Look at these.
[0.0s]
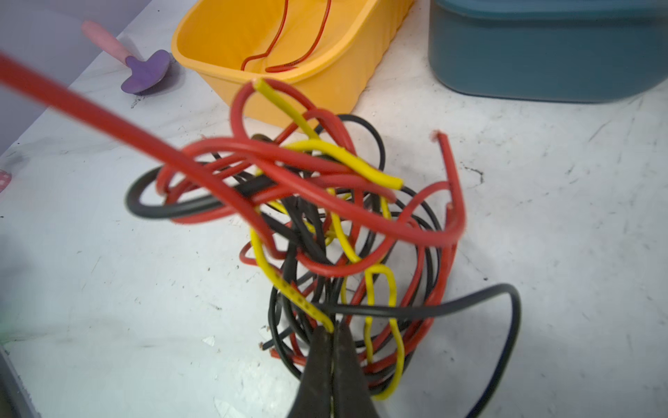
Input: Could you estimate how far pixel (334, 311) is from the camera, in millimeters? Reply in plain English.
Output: In this image, the depth of pixel (334, 311) is roughly 88 millimeters.
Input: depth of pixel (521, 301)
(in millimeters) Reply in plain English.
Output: Along the camera's viewing axis, pixel (521, 301) is 123 millimeters out.
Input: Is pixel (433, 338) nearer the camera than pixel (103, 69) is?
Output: yes
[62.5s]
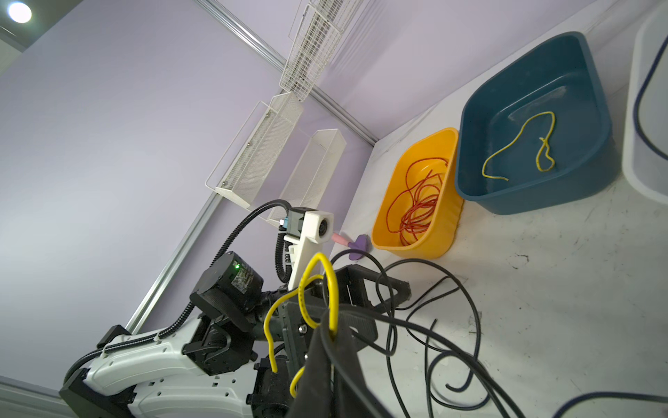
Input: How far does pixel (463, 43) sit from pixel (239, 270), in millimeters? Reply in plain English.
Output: Taking depth into account, pixel (239, 270) and pixel (463, 43) are 661 millimeters apart.
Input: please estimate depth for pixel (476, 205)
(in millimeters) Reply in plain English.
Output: The range from the camera to pixel (476, 205) is 390 millimeters.
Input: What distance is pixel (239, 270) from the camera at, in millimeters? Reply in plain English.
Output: The estimated depth of pixel (239, 270) from the camera is 267 millimeters.
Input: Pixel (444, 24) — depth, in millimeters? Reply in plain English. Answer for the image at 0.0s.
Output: The camera is separated from pixel (444, 24) by 143 millimeters.
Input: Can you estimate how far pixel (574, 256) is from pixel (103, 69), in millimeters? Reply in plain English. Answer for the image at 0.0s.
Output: The direct distance between pixel (103, 69) and pixel (574, 256) works out to 561 millimeters.
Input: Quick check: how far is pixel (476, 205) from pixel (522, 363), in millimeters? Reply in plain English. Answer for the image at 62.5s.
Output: The 3D distance between pixel (476, 205) and pixel (522, 363) comes to 215 millimeters.
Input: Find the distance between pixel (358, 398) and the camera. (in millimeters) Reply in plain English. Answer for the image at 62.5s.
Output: The camera's distance to pixel (358, 398) comes out to 60 millimeters.
